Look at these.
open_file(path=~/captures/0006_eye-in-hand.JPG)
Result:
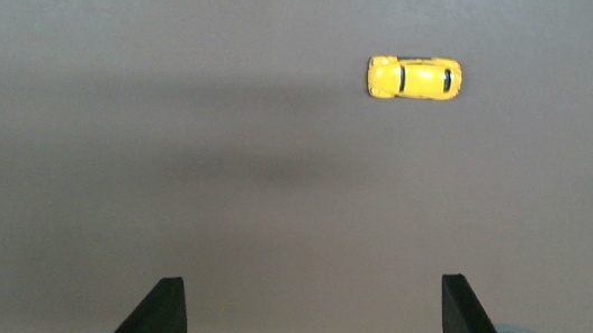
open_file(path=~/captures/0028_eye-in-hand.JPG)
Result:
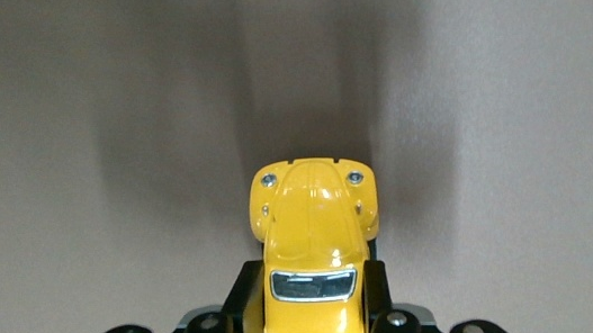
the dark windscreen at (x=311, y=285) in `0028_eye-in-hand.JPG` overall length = 26 mm
